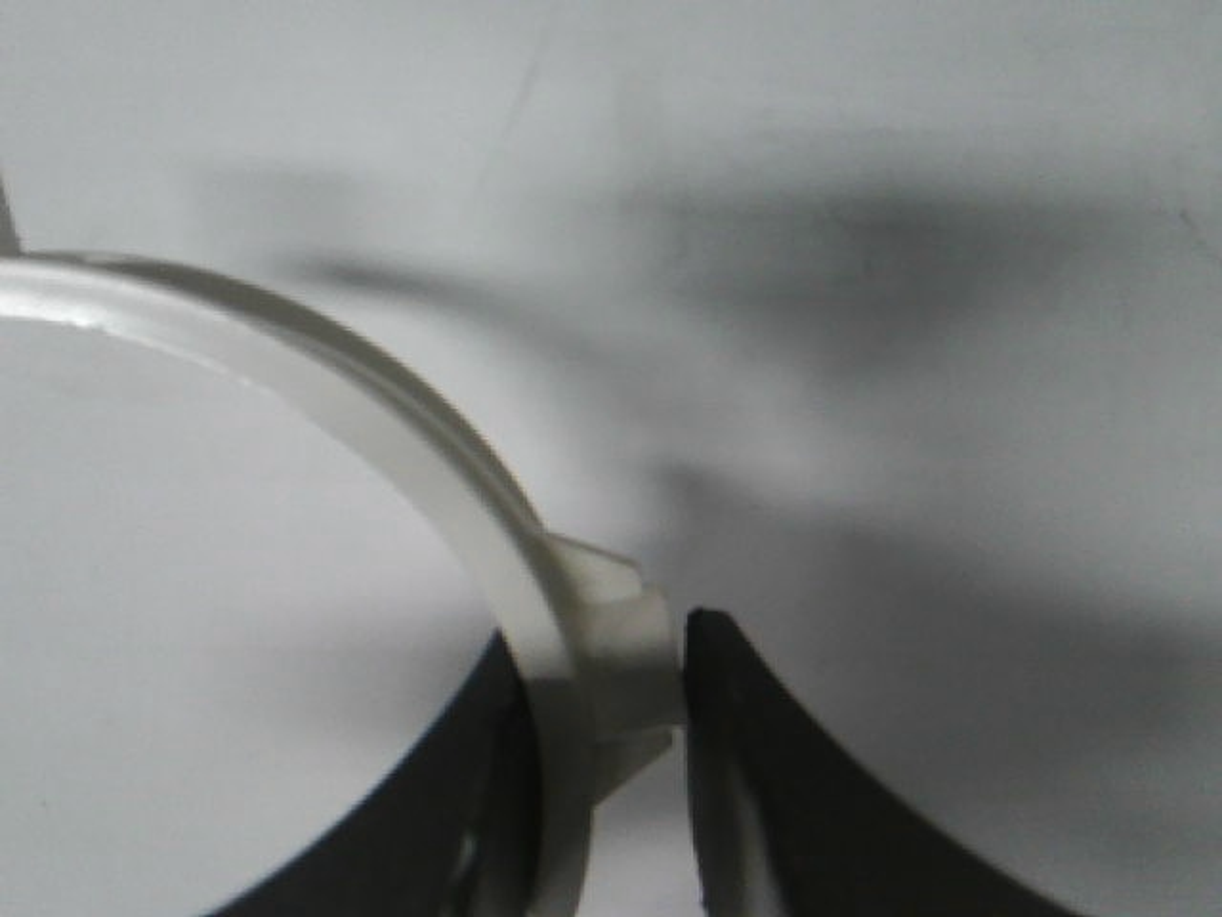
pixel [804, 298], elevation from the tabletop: 0.0 inches
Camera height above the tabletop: 6.4 inches
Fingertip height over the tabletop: 2.0 inches
